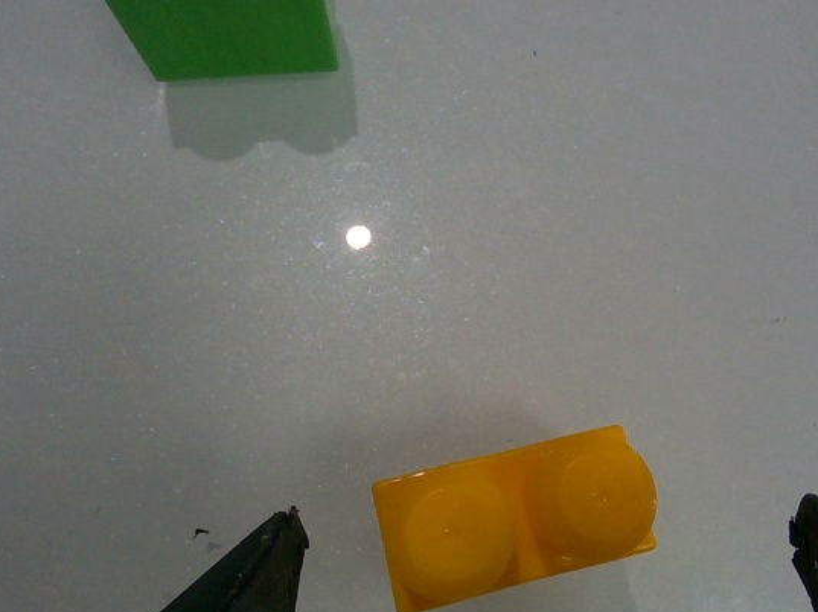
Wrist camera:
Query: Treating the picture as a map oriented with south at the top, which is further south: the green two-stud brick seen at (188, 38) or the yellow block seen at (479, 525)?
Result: the green two-stud brick
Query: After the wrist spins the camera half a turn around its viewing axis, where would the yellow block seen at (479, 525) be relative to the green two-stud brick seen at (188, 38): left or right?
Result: left
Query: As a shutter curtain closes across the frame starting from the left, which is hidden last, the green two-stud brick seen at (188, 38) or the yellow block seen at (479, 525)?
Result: the yellow block
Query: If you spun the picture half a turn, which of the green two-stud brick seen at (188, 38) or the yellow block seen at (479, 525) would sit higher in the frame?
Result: the yellow block
